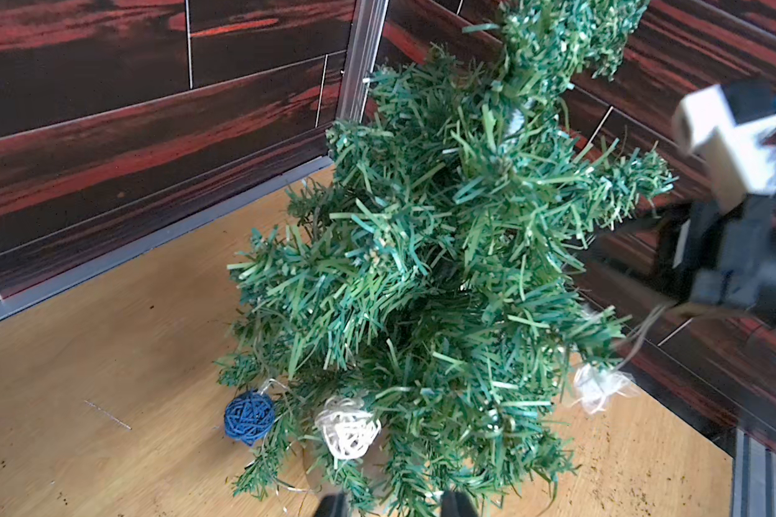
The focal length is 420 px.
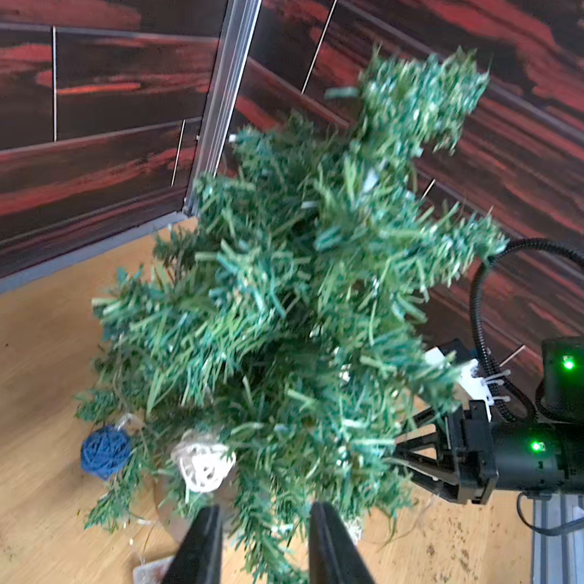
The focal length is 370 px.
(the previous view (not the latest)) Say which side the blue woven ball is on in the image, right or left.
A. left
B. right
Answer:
A
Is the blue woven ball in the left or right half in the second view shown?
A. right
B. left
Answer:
B
